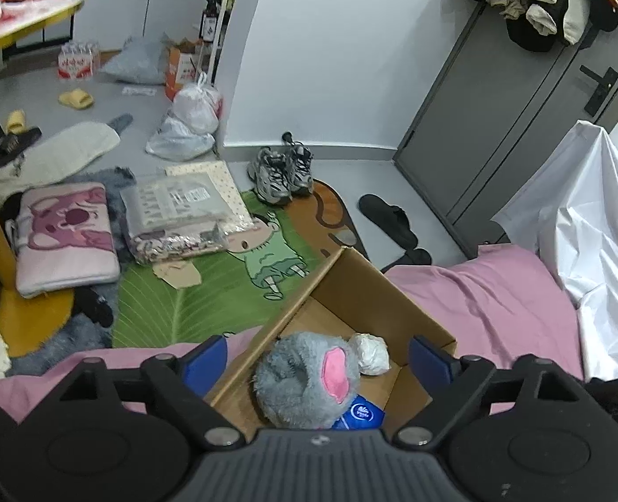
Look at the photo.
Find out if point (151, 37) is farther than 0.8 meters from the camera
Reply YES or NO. YES.
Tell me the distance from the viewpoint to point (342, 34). 96.2 centimeters.
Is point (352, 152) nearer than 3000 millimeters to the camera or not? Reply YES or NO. YES.
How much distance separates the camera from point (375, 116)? 134.1 centimeters.
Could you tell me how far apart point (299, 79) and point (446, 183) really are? 77.4 centimeters.
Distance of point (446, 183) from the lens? 135.7 centimeters.
